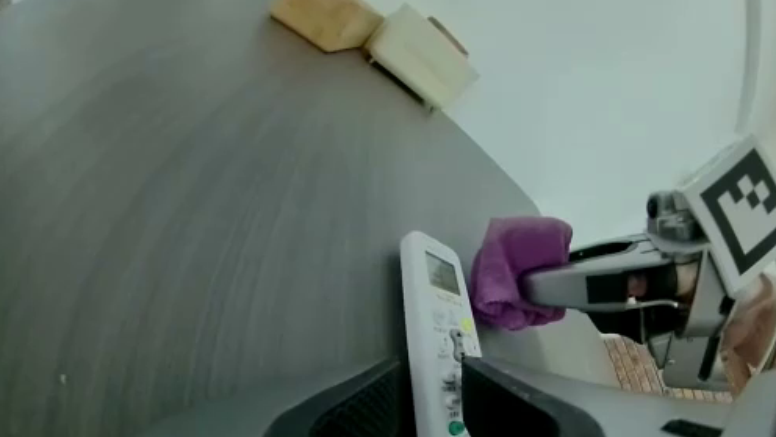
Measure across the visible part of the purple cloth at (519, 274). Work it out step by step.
Physical span ≈ 9.1 cm
Endpoints: (514, 330), (525, 216)
Span in pixels = √((525 − 514)² + (330 − 216)²) = 115 px
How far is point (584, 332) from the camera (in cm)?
45.3
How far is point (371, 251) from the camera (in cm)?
13.9
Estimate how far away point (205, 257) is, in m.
0.07
